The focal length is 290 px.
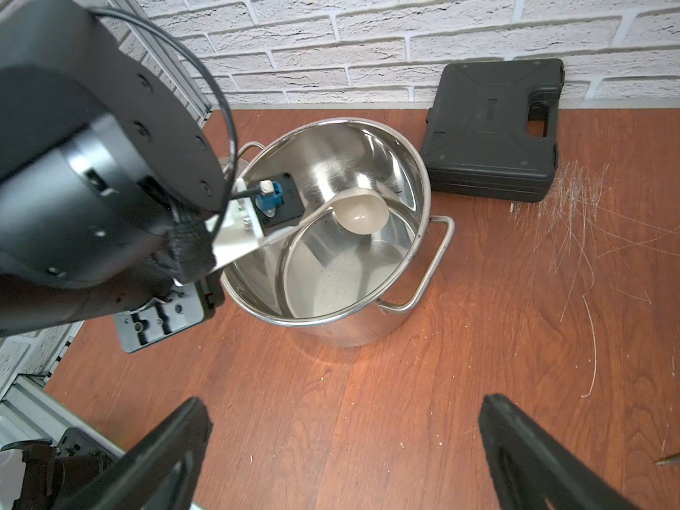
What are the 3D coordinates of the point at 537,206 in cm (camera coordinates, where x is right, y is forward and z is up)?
(30.0, 42.5, 6.9)

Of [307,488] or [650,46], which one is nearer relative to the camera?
[307,488]

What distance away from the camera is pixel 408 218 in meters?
0.423

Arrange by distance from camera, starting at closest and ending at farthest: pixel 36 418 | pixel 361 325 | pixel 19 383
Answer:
pixel 361 325 → pixel 36 418 → pixel 19 383

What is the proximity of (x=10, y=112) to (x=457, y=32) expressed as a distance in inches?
22.32

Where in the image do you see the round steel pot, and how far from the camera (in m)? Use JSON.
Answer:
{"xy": [350, 332], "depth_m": 0.338}

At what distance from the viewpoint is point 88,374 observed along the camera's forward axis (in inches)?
20.94

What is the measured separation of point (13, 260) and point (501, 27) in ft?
1.978

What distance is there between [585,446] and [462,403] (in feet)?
0.412

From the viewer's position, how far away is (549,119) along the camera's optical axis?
0.434 m

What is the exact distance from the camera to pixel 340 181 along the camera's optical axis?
467mm

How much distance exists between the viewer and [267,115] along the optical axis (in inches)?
28.03

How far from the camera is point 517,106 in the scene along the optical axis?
17.16 inches

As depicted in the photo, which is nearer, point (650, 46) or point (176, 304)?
point (176, 304)

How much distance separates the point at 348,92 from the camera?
63.8 cm

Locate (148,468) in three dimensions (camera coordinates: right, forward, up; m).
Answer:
(-0.044, 0.068, -0.046)

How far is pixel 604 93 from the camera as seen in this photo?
47.1cm
